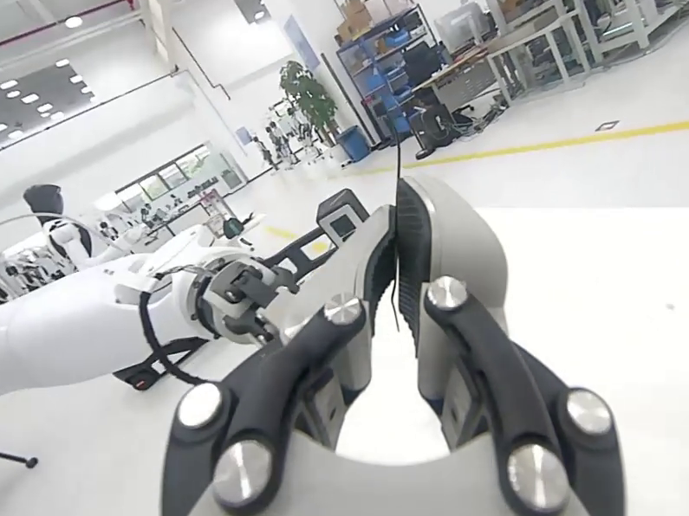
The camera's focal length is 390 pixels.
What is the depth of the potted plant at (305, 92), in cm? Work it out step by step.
Real size: about 125.4 cm
Edge pixels: (283, 67), (339, 131)
Apparent size = sqrt((339 - 283)^2 + (131 - 67)^2) = 85 px
Depth = focal length * real size / apparent size = 390 * 125.4 / 85 = 575.4 cm
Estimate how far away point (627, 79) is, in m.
3.086
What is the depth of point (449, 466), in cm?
6.1
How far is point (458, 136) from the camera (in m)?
4.152
